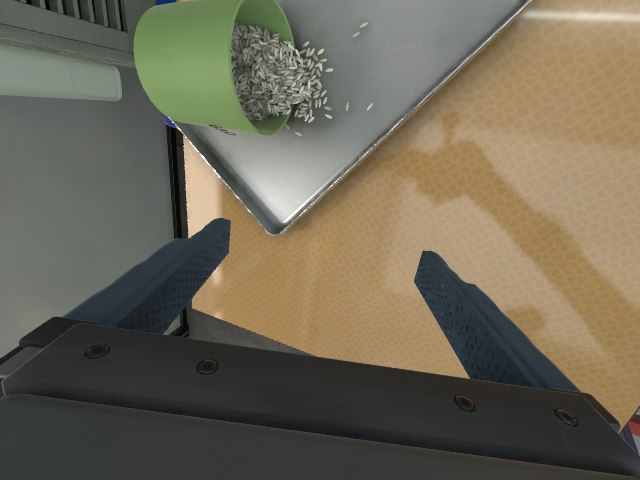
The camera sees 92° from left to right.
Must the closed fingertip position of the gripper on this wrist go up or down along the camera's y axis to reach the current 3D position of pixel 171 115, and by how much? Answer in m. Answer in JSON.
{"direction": "up", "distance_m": 0.126}

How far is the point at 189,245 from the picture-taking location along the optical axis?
0.497ft

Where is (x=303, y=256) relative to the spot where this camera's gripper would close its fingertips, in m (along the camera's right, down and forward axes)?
(-0.024, 0.013, 0.178)

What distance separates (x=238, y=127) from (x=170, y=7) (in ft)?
0.342

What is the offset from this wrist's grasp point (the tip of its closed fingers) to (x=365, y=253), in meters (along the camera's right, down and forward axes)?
(0.049, 0.008, 0.146)

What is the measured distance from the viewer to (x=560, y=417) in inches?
2.76

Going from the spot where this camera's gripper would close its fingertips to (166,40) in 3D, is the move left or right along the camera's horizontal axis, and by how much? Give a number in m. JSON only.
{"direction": "left", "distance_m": 0.124}

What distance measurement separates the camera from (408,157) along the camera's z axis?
303 millimetres

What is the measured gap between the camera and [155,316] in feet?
0.382

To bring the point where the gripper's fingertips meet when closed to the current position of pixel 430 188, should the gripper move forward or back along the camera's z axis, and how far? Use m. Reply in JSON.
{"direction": "forward", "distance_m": 0.097}

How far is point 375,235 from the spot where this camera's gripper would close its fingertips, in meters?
0.147

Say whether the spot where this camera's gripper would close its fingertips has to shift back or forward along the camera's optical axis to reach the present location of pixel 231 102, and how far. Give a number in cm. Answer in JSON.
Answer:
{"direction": "forward", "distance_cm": 3.3}

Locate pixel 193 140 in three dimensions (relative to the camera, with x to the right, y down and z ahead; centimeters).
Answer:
(-15.0, -11.8, 36.5)

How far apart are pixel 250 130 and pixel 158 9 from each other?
0.120m

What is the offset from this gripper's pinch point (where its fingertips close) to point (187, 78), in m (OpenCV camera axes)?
(-0.108, -0.136, 0.036)

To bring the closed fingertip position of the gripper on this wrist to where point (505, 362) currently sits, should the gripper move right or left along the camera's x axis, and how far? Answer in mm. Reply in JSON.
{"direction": "right", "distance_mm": 62}

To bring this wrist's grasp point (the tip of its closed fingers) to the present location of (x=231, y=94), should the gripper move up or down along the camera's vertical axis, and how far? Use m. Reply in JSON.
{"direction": "up", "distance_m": 0.119}

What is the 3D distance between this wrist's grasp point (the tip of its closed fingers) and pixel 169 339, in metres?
0.141

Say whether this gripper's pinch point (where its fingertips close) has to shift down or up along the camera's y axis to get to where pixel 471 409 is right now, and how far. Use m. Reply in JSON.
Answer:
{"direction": "down", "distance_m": 0.030}

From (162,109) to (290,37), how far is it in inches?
5.44
